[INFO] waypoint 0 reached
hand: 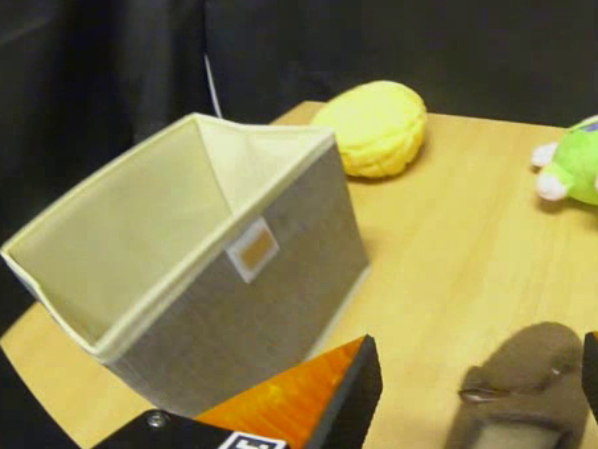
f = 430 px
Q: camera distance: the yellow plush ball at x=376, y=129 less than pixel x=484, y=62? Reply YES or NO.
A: YES.
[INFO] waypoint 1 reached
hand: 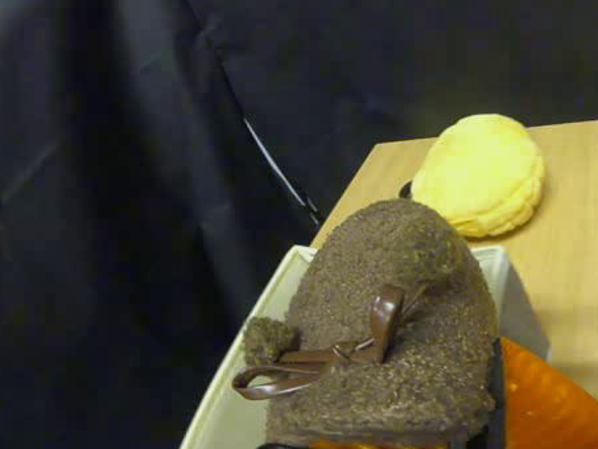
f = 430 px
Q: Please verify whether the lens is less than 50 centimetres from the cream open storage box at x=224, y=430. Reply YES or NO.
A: YES.
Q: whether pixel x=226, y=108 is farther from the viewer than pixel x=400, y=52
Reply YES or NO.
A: YES.
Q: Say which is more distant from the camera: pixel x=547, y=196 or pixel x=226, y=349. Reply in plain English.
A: When pixel x=547, y=196 and pixel x=226, y=349 are compared by camera distance, the farther is pixel x=226, y=349.
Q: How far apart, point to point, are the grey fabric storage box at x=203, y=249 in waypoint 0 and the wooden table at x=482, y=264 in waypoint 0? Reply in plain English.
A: The distance of the grey fabric storage box at x=203, y=249 in waypoint 0 from the wooden table at x=482, y=264 in waypoint 0 is about 27.7 centimetres.
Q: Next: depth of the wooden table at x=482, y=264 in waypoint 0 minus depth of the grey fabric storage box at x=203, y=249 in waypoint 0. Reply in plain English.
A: Depth-wise, the wooden table at x=482, y=264 in waypoint 0 exceeds the grey fabric storage box at x=203, y=249 in waypoint 0 by 13.7 centimetres.
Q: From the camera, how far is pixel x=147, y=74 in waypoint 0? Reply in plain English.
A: The estimated depth of pixel x=147, y=74 in waypoint 0 from the camera is 87.8 centimetres.
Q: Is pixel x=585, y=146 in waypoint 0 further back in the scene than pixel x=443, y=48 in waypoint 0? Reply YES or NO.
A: NO.
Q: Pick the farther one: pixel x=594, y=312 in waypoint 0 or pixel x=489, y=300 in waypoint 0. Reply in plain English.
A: Of pixel x=594, y=312 in waypoint 0 and pixel x=489, y=300 in waypoint 0, the one sitting further away is pixel x=489, y=300 in waypoint 0.
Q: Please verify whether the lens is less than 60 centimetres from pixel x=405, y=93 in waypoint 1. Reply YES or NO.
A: NO.
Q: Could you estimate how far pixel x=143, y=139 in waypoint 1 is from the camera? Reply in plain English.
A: Relative to the camera, pixel x=143, y=139 in waypoint 1 sits at a depth of 78.2 centimetres.
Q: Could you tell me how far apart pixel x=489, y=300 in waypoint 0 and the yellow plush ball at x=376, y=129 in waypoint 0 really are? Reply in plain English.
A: In the real scene, pixel x=489, y=300 in waypoint 0 and the yellow plush ball at x=376, y=129 in waypoint 0 are separated by 28.0 centimetres, point to point.
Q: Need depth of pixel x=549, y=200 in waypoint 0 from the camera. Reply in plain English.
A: In camera coordinates, pixel x=549, y=200 in waypoint 0 has a depth of 43.6 centimetres.
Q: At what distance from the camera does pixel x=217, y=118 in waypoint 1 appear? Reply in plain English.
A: The range from the camera to pixel x=217, y=118 in waypoint 1 is 84.1 centimetres.
